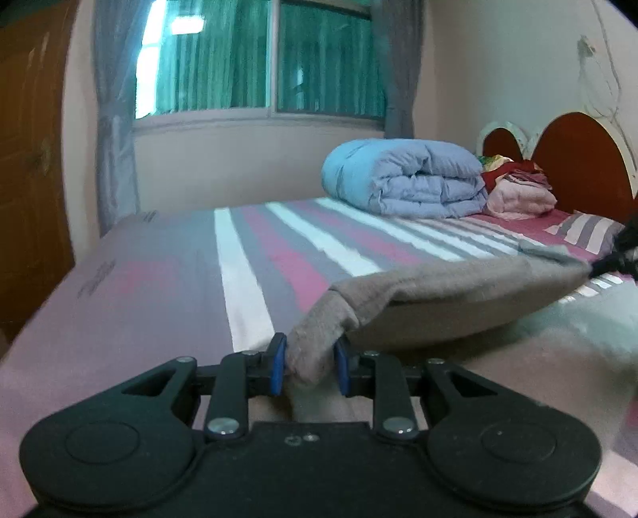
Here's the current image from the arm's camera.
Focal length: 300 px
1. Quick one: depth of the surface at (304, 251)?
Depth: 22.7 in.
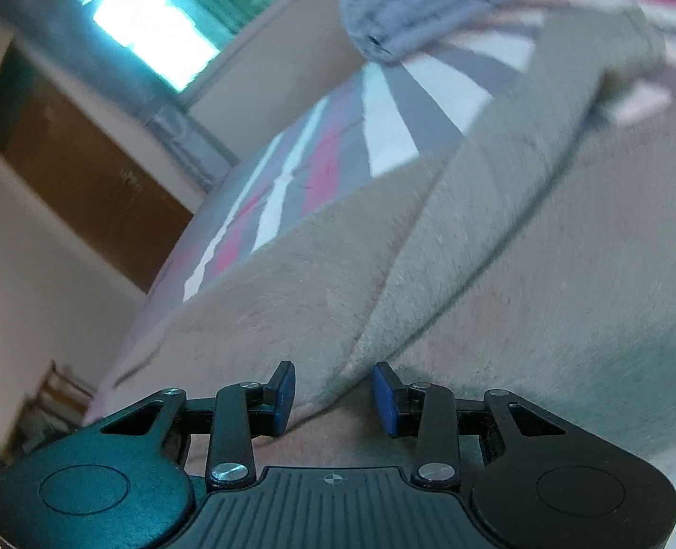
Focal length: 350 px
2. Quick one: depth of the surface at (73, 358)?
Depth: 62.2 in.
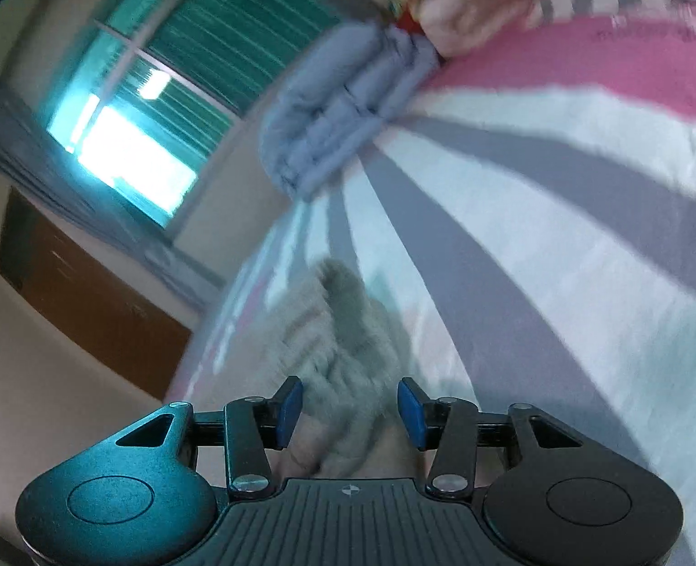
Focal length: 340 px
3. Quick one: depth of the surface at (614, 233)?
Depth: 4.8 in.
